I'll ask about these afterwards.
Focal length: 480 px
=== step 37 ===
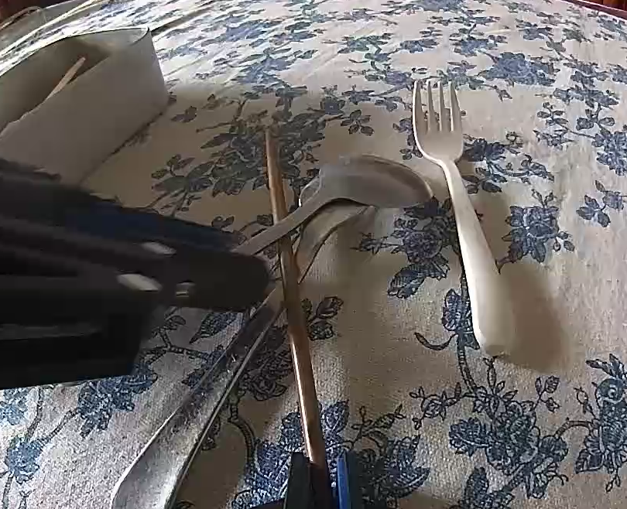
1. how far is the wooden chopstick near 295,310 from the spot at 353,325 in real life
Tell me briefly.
~0.020 meters
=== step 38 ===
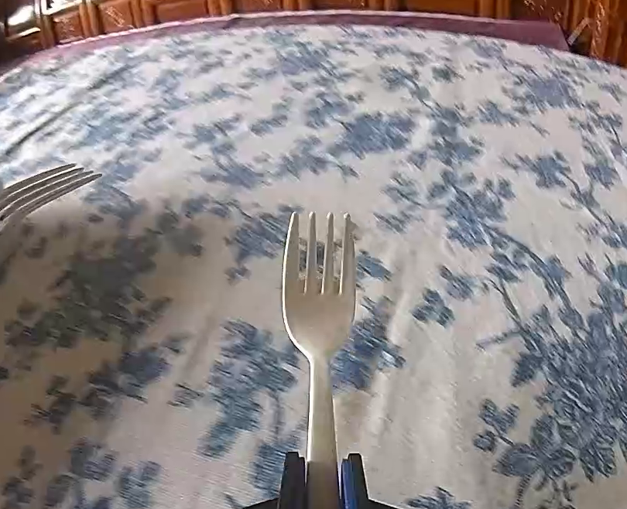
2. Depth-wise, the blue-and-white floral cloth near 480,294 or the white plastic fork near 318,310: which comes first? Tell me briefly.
The white plastic fork.
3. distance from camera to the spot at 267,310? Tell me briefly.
Looks like 0.201 meters.
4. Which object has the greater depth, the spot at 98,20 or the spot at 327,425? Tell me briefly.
Probably the spot at 98,20.
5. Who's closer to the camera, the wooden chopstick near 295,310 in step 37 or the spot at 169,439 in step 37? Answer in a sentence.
That's the spot at 169,439 in step 37.
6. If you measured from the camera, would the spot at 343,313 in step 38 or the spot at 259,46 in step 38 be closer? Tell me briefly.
The spot at 343,313 in step 38.
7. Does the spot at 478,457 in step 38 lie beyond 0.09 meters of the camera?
Yep
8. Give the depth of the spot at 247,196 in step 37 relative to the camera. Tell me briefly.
Around 0.212 meters.
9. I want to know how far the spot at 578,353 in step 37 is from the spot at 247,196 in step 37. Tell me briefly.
Close to 0.149 meters.
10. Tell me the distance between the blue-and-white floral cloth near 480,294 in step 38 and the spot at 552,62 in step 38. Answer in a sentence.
The distance is about 0.373 meters.
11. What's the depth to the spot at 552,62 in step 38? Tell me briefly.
Looks like 0.434 meters.
